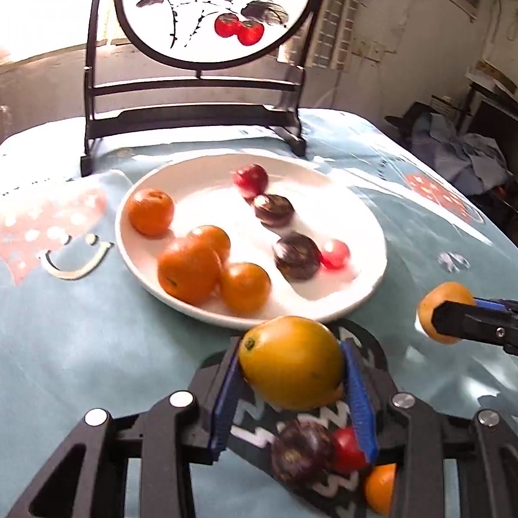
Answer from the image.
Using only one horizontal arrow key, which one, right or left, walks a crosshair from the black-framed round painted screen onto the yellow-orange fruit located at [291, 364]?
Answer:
Right.
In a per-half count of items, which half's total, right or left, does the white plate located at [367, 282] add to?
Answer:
Right.
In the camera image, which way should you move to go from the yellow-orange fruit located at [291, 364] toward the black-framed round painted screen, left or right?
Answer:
Left.
